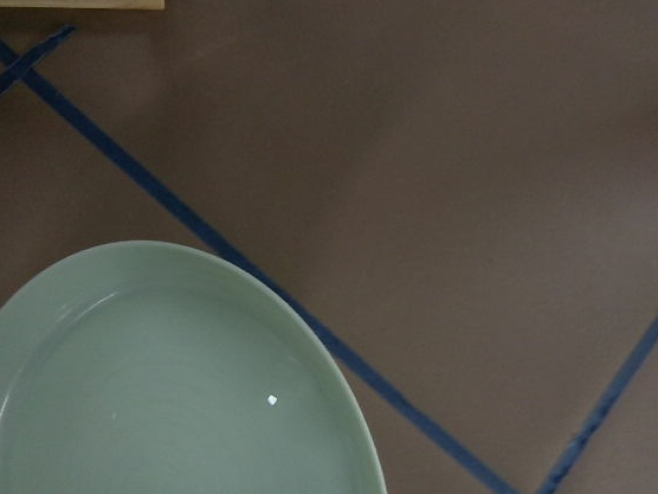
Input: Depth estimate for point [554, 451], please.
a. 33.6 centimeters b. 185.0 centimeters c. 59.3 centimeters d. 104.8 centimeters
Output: a
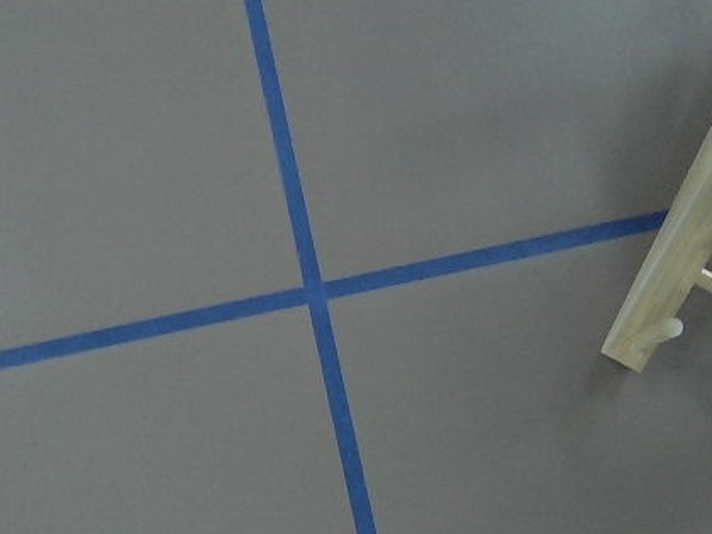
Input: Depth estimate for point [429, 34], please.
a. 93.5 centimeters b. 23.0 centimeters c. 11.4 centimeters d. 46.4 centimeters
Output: d
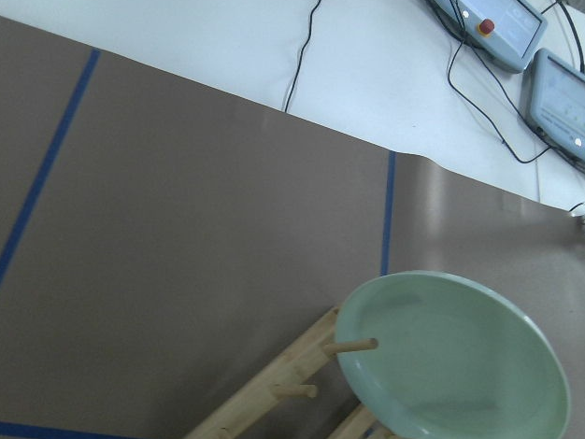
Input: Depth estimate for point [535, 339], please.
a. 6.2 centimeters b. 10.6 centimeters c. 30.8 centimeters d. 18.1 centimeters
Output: c
